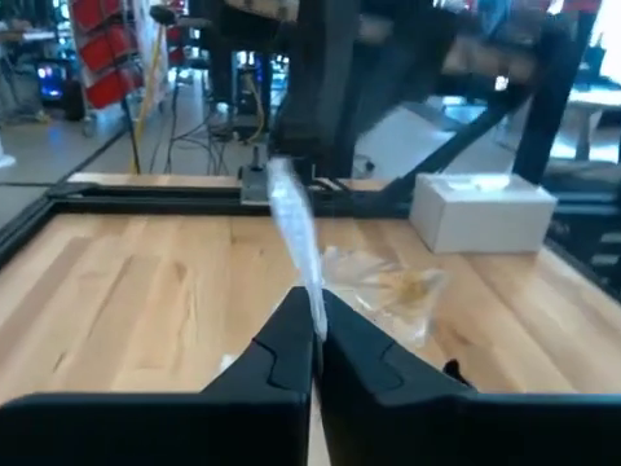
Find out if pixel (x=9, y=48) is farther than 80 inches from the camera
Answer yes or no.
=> Yes
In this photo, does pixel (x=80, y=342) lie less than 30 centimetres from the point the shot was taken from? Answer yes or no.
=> No
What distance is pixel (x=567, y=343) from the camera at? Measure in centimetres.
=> 43.8 centimetres
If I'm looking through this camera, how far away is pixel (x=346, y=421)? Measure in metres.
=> 0.071 metres
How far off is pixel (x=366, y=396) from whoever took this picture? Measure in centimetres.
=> 6.2 centimetres
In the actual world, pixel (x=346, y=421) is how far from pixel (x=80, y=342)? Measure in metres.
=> 0.384 metres
